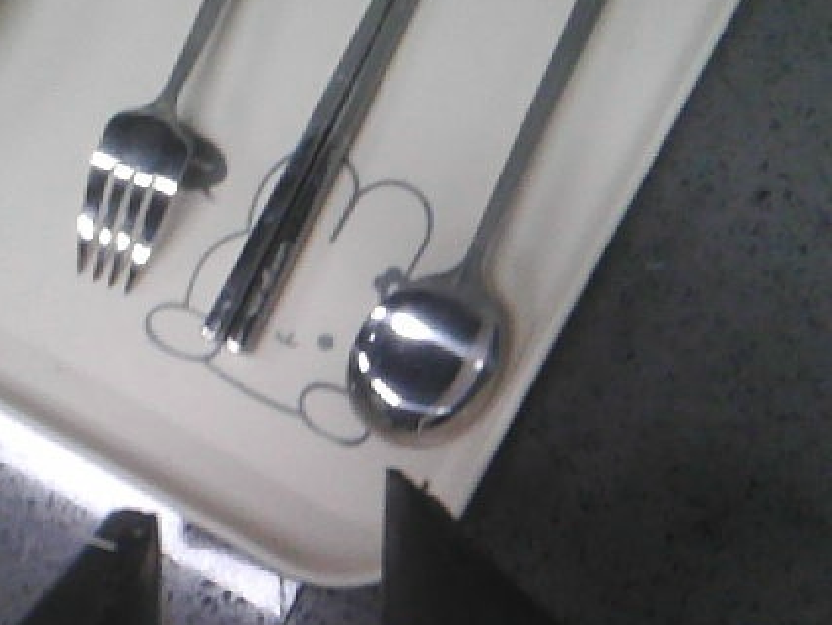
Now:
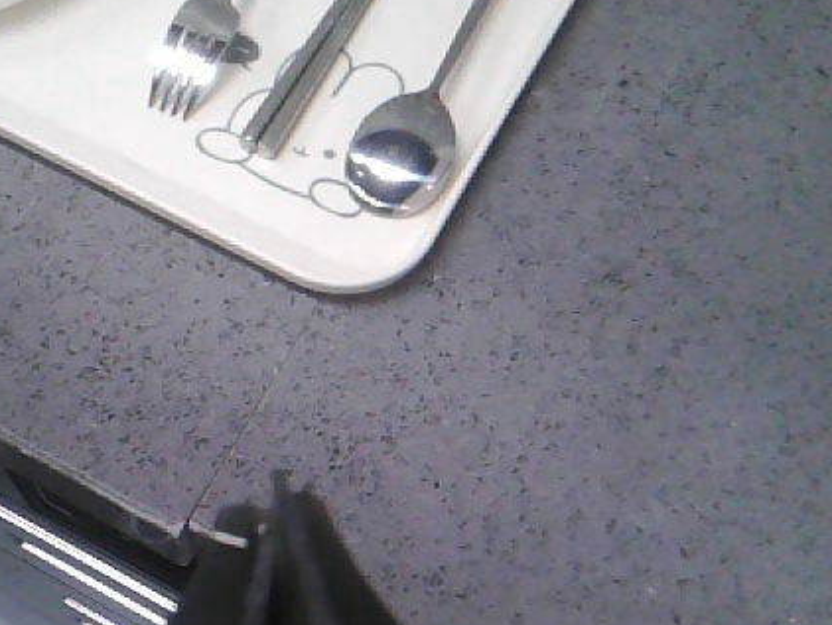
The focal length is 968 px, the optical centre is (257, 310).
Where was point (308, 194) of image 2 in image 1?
[297, 408]
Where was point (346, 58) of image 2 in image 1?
[349, 173]
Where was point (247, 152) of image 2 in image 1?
[214, 345]
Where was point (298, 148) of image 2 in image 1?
[284, 334]
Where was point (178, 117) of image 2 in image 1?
[118, 289]
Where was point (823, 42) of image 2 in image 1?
out of view
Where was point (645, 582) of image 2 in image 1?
out of view
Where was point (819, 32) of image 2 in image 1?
out of view
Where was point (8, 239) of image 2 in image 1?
out of view
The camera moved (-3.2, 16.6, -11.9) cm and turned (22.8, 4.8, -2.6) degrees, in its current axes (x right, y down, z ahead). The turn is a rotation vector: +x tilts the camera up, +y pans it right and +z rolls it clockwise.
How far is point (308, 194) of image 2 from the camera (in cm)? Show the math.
Same point in image 1: (297, 408)
Lens distortion: small
Without the rotation = (297, 408) rotated by (-22.8, -4.8, 2.6) degrees = (200, 838)
Parallax in y = 838 - 194 = 644 px
Pixels from centre = 838 - 310 = 528 px
Depth = (focal length × move down - pixels from centre × move ahead) / parallax = (968 × 16.6 - 528 × (-11.9)) / 644 = (16068.8 - (-6283.2)) / 644 = 22352 / 644 = 34.7 cm
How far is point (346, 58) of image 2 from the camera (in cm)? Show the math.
Same point in image 1: (349, 173)
Lens distortion: small
Without the rotation = (349, 173) rotated by (-22.8, -4.8, 2.6) degrees = (265, 567)
Parallax in y = 567 - 58 = 509 px
Pixels from centre = 567 - 310 = 257 px
Depth = (focal length × move down - pixels from centre × move ahead) / parallax = (968 × 16.6 - 257 × (-11.9)) / 509 = (16068.8 - (-3058.3)) / 509 = 19127.1 / 509 = 37.6 cm
